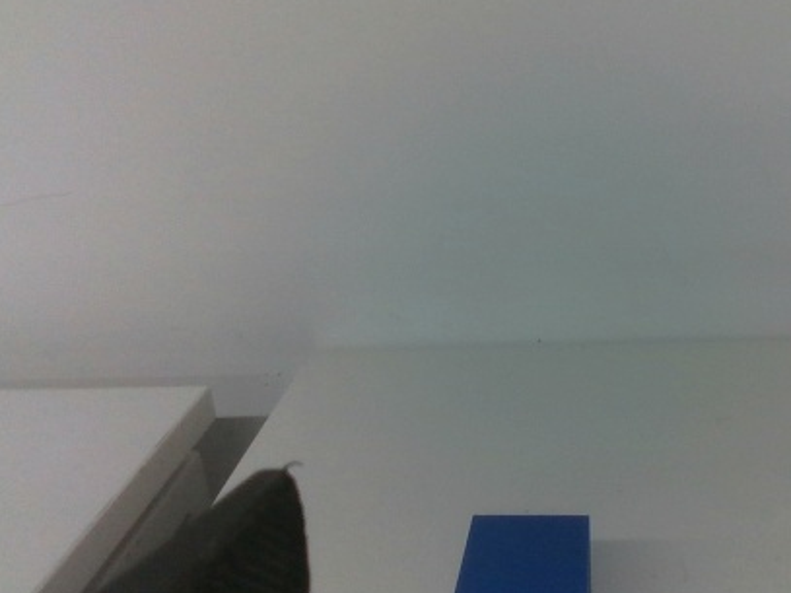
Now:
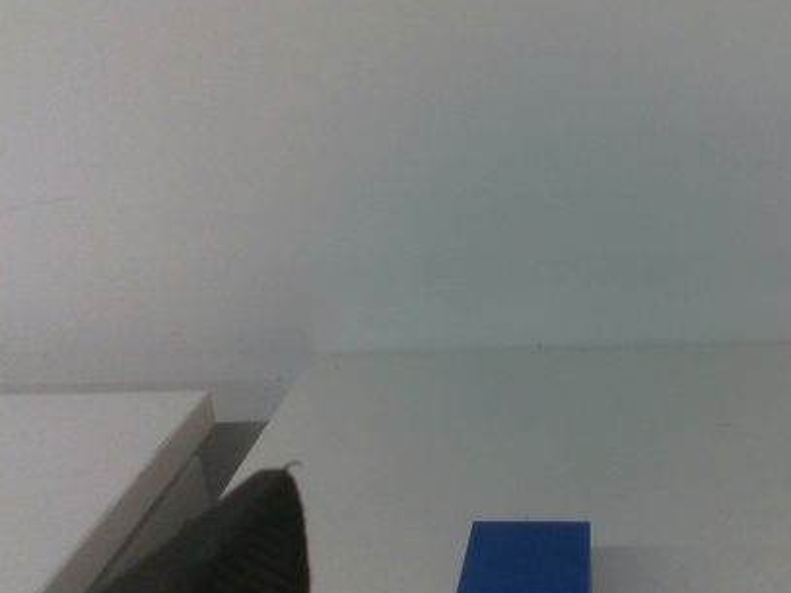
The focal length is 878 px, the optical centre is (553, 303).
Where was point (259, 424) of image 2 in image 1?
[259, 420]
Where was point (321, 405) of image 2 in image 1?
[321, 400]
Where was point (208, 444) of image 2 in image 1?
[208, 439]
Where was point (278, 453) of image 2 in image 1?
[278, 450]
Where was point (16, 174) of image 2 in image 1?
[15, 169]
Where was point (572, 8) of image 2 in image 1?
[571, 2]
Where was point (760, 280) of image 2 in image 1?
[760, 275]
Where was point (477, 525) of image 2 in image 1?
[476, 519]
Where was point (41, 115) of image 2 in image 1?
[40, 110]
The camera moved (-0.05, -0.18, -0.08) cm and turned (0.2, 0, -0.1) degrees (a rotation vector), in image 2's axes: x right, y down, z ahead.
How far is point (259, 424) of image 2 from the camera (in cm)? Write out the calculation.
Match in image 1: (259, 420)
Lens distortion: small
Without the rotation = (259, 420) rotated by (-0.2, 0, 0.1) degrees = (259, 423)
Disparity in y = 423 - 424 = -1 px, too small to triangulate
Depth by eye ≈ 67.9 cm
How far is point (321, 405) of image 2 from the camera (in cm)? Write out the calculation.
Match in image 1: (321, 400)
Lens distortion: small
Without the rotation = (321, 400) rotated by (-0.2, 0, 0.1) degrees = (321, 403)
Disparity in y = 403 - 405 = -2 px, too small to triangulate
Depth by eye ≈ 59.5 cm
